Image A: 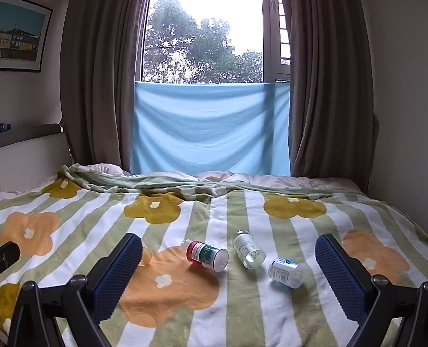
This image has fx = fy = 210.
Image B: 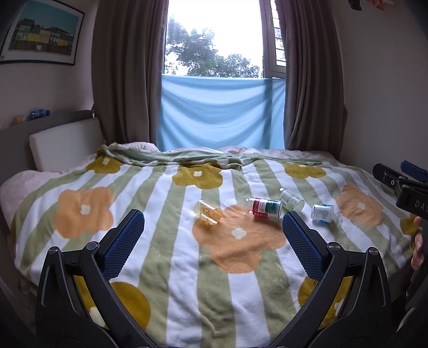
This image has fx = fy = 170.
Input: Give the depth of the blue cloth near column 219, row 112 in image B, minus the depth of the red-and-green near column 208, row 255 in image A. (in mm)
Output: 832 mm
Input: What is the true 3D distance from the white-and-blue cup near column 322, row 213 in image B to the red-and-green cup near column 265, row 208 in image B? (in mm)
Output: 202 mm
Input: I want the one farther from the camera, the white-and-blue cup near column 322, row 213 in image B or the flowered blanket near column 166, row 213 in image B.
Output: The flowered blanket
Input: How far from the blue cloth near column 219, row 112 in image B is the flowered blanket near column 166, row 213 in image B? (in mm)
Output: 988 mm
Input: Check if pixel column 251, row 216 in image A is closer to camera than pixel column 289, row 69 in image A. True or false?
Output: True
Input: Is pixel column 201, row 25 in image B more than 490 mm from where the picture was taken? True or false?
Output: True
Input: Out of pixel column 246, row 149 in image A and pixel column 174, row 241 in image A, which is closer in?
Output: Pixel column 174, row 241 in image A
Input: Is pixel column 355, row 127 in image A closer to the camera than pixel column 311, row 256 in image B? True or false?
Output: False
